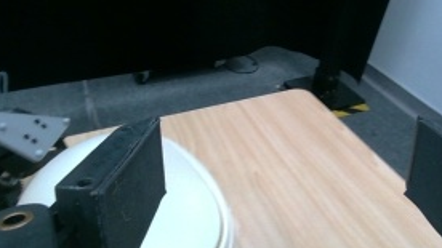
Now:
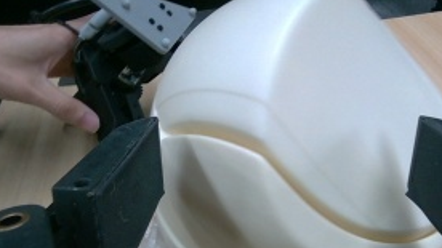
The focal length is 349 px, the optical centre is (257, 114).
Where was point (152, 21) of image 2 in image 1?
[27, 136]
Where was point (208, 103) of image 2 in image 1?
hidden
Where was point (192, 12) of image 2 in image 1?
[67, 121]
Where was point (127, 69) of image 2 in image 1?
[6, 173]
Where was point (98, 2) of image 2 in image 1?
out of view
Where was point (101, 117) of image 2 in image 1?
out of view
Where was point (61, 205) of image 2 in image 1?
on the gripper
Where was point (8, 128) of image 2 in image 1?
out of view
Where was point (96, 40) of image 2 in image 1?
out of view
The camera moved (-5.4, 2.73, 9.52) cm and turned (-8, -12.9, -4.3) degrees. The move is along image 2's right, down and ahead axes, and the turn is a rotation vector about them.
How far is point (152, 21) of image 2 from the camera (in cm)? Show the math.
In image 1: (27, 136)
Lens distortion: small
Without the rotation = (27, 136) rotated by (8, 12.9, 4.3) degrees = (127, 75)
Parallax in y = 75 - 21 = 54 px
Pixels from centre = 75 - 114 = -39 px
Depth = (focal length · move down - pixels from centre · move ahead) / parallax = (349 · 2.73 - (-39) · 9.52) / 54 = (952.77 - (-371.28)) / 54 = 1324.05 / 54 = 24.5 cm
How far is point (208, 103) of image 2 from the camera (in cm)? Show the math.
In image 1: hidden, so can't triangulate
Estimated depth ≈ 9.8 cm
